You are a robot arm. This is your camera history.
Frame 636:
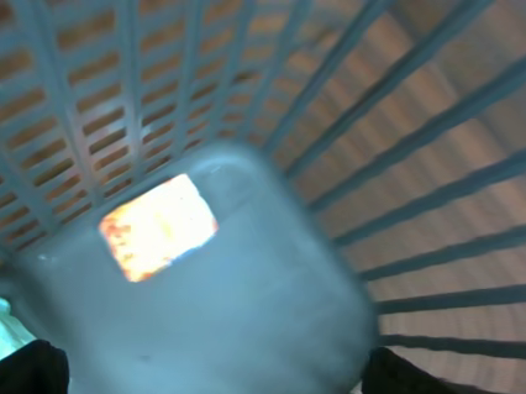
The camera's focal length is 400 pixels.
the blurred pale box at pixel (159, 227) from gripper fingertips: 216 mm
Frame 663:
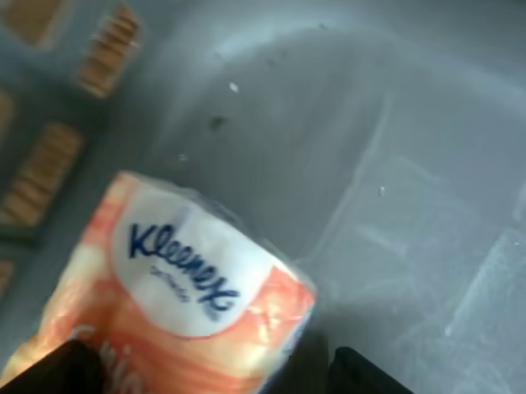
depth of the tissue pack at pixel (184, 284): 81 mm
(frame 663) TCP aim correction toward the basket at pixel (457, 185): 61 mm right, 37 mm up
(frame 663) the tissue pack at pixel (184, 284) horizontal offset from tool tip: 4 mm left
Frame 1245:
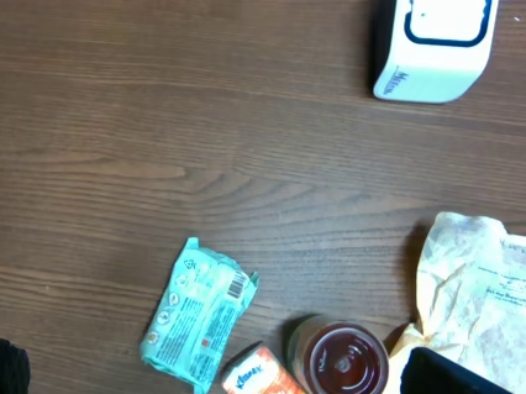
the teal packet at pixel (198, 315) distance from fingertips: 269 mm
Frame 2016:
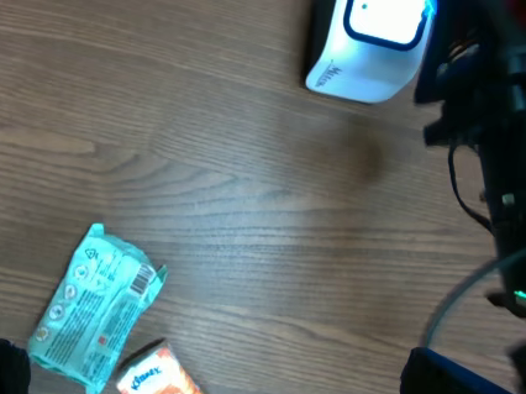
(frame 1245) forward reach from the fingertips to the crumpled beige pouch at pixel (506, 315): 192 mm
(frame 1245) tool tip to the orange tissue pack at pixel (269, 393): 279 mm
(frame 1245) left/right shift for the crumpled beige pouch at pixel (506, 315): 245 mm right
